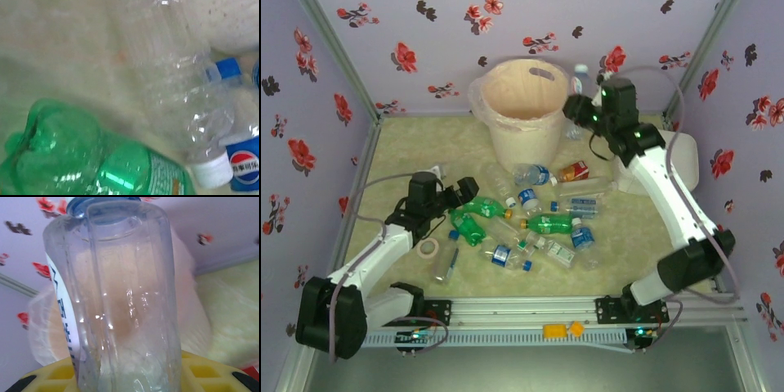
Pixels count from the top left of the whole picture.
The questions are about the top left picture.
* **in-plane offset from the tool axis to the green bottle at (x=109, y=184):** Left: 2.3cm, then down: 6.7cm
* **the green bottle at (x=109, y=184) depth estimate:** 16.9cm
